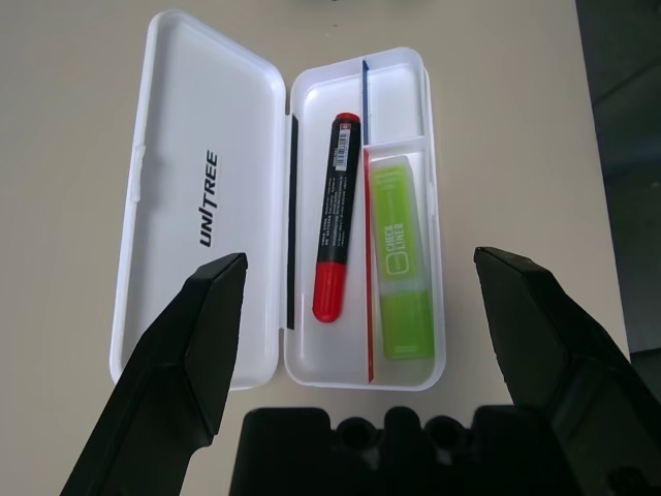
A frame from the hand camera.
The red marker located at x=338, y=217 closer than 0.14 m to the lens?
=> no
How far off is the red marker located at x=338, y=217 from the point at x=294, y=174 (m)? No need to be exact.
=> approx. 0.05 m
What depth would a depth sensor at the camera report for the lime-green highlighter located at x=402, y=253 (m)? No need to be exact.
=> approx. 0.23 m
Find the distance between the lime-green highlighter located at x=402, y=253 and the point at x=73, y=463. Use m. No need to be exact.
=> approx. 0.27 m
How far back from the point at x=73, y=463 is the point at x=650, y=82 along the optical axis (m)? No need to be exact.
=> approx. 0.07 m
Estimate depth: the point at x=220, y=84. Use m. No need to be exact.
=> approx. 0.24 m
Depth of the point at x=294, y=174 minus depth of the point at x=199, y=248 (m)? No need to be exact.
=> approx. 0.05 m
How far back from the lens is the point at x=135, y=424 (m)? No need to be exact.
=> approx. 0.07 m
